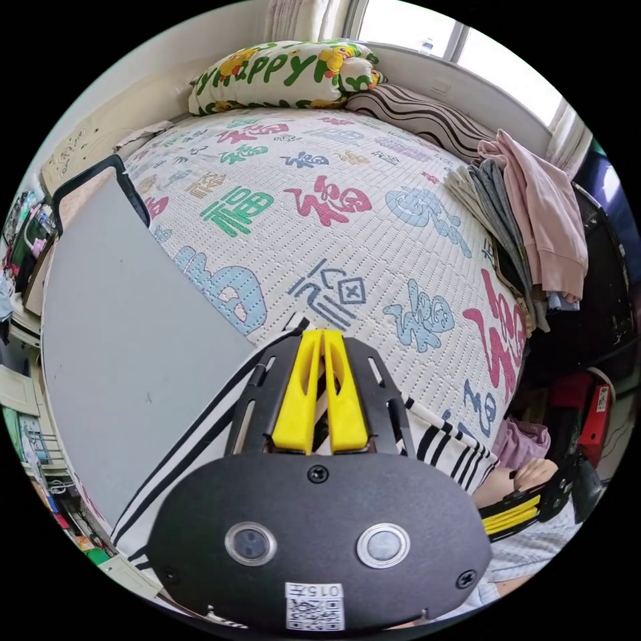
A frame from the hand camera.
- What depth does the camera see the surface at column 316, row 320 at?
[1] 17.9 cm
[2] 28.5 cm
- [1]
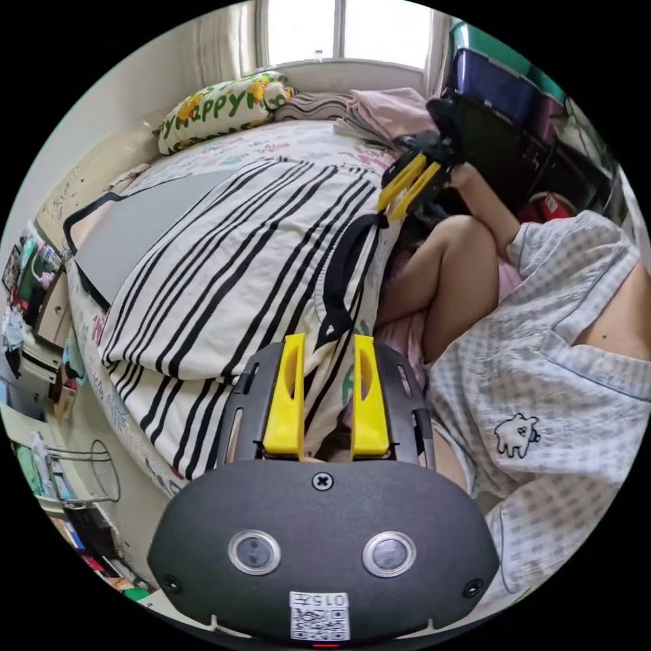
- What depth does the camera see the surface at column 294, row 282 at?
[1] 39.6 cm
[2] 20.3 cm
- [2]
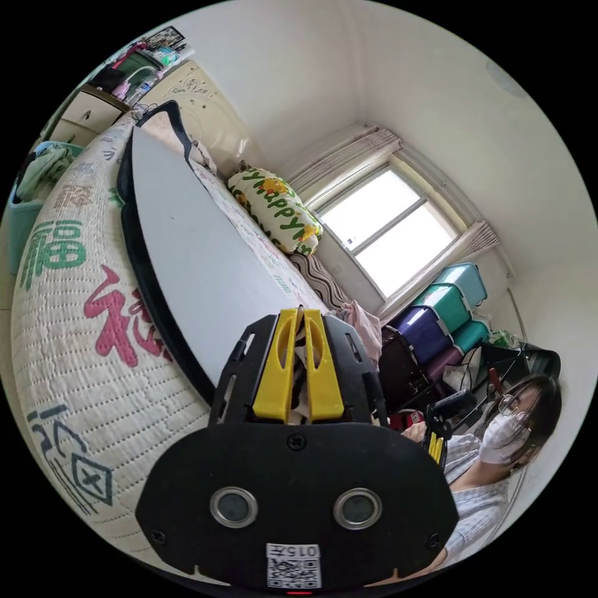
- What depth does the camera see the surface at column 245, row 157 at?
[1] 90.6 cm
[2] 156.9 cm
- [2]
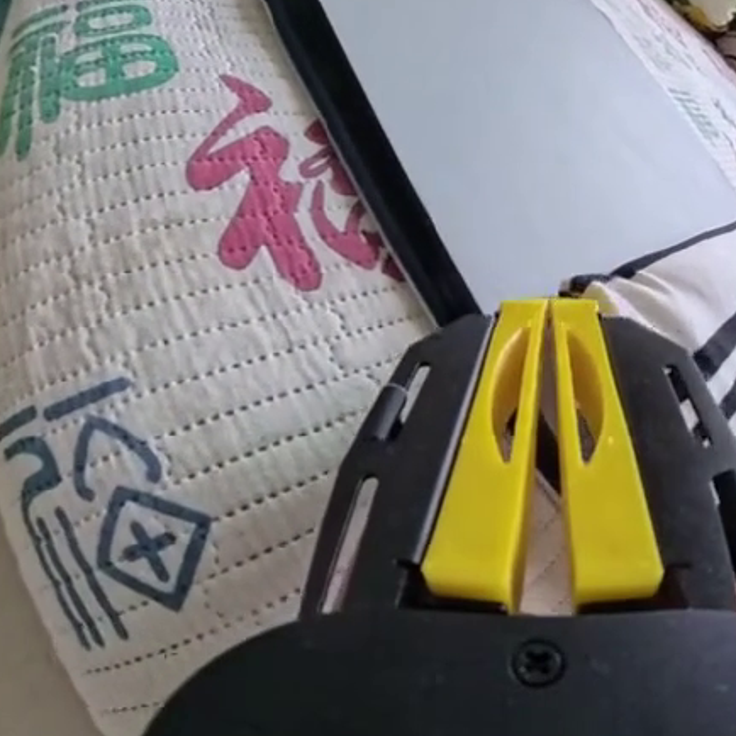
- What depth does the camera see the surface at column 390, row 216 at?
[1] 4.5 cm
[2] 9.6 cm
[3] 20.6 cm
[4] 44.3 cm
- [3]
